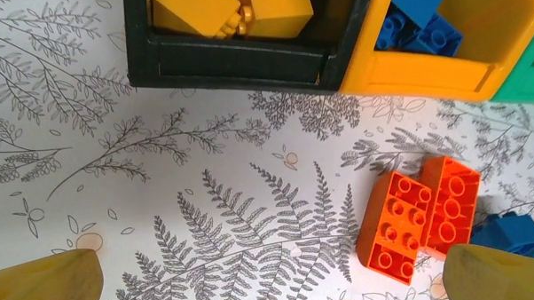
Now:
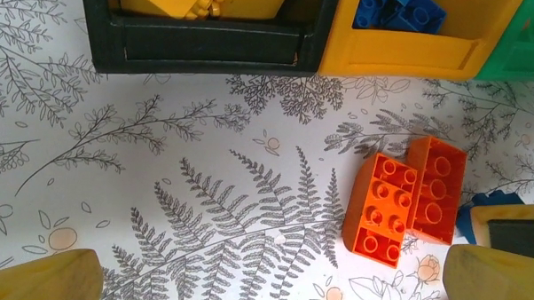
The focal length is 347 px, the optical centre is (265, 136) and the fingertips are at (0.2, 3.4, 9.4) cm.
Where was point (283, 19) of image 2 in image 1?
[305, 38]
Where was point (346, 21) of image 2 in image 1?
[368, 44]
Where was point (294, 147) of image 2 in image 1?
[312, 163]
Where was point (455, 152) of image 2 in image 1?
[469, 172]
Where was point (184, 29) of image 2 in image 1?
[215, 48]
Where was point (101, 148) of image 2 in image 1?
[128, 158]
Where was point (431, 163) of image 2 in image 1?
[445, 183]
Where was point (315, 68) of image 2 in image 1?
[336, 88]
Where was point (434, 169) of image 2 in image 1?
[449, 188]
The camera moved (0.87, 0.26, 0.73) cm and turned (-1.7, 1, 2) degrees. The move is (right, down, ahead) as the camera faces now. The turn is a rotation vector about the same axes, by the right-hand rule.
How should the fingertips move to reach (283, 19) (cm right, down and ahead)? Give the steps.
Match in image 1: (305, 38)
Lens distortion: small
Without the rotation = (305, 38) rotated by (1.7, -1, -2) degrees = (296, 26)
Disparity in x = 296 − 283 = 13 px
Pixels from centre = 296 − 265 = 31 px
Depth = (focal length × move right − pixels from centre × move ahead) ÷ disparity = (347 × 0.87 − 31 × 0.73) ÷ 13 = (301.89 − 22.63) ÷ 13 = 279.26 ÷ 13 = 21.5 cm
Right of the camera = (x − centre x) × depth ÷ focal length = (283 − 265) × 21.5 ÷ 347 = 1.1 cm
Down from the camera = (y − centre y) × depth ÷ focal length = (19 − 136) × 21.5 ÷ 347 = -7.2 cm
From the fingertips = (right, down, depth) − fingertips = (1.1, -7.2, 21.5) − (0.2, 3.4, 9.4) = (0.9, -10.6, 12.1) cm
Between the fingers? no
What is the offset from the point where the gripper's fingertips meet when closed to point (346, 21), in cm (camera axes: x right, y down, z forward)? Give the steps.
Match in image 1: (368, 44)
Lens distortion: small
Without the rotation = (368, 44) rotated by (1.7, -1, -2) degrees = (359, 30)
Disparity in x = 359 − 346 = 13 px
Pixels from centre = 359 − 265 = 94 px
Depth = (focal length × move right − pixels from centre × move ahead) ÷ disparity = (347 × 0.87 − 94 × 0.73) ÷ 13 = (301.89 − 68.62) ÷ 13 = 233.27 ÷ 13 = 17.9 cm
Right of the camera = (x − centre x) × depth ÷ focal length = (346 − 265) × 17.9 ÷ 347 = 4.2 cm
Down from the camera = (y − centre y) × depth ÷ focal length = (21 − 136) × 17.9 ÷ 347 = -5.9 cm
From the fingertips = (right, down, depth) − fingertips = (4.2, -5.9, 17.9) − (0.2, 3.4, 9.4) = (4.0, -9.3, 8.5) cm
Between the fingers? no
